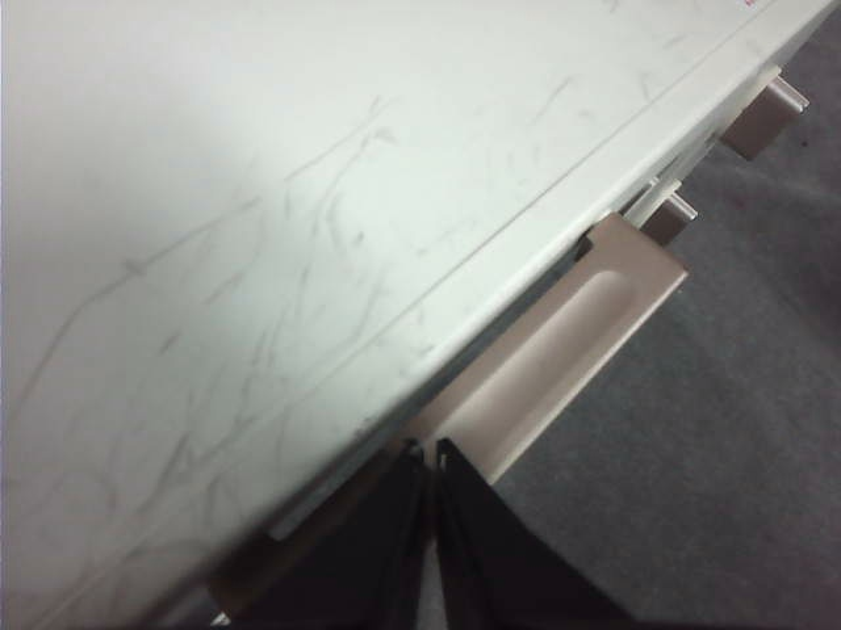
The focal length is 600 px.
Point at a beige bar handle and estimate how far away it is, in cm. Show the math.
Position in the image: (501, 403)
Endpoints: (513, 324), (581, 388)
Size in the image = √((581 - 513)² + (388 - 324)²) = 93 px
True size ≈ 2.2 cm
Distance from the camera = focal length · true size / size in the image = 600 · 2.2 / 93 = 14.2 cm
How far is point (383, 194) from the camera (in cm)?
14.0
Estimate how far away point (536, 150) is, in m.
0.15
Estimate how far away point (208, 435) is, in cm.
11.5
